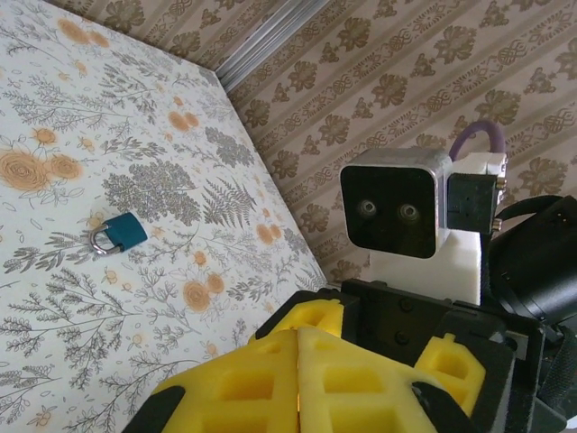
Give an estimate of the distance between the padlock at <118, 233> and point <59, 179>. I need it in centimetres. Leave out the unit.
8
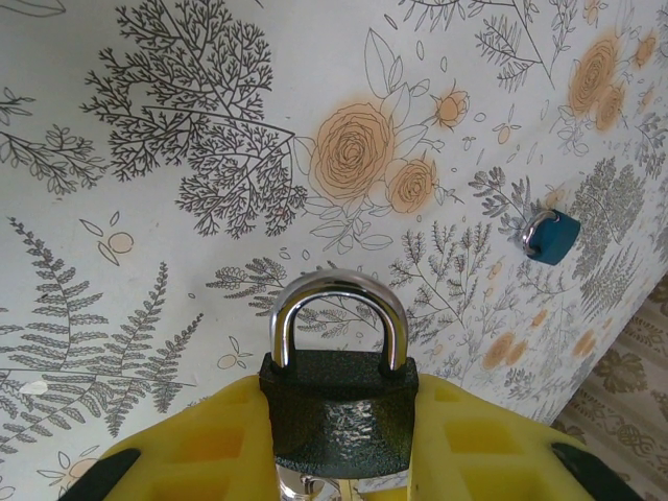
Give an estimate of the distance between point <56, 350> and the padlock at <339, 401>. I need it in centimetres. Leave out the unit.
11
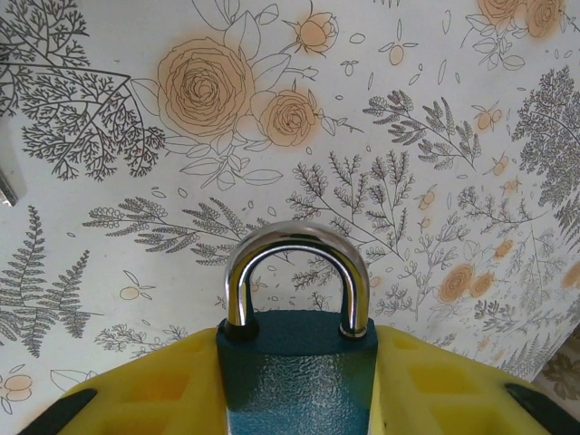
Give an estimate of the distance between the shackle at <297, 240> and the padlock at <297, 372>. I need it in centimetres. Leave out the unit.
3
